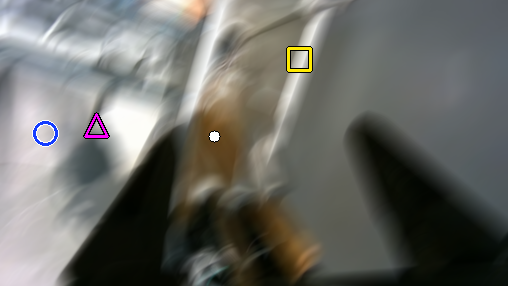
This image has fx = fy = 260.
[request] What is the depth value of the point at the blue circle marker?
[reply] Maybe 63.4 centimeters.
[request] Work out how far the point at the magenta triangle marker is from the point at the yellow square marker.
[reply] That's roughly 65.2 centimeters.
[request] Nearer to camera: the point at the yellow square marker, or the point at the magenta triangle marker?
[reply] The point at the yellow square marker, by the look of it.
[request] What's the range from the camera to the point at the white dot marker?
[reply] The point at the white dot marker sits about 20.9 centimeters away.
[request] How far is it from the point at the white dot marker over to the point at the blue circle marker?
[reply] My estimate is 64.0 centimeters.
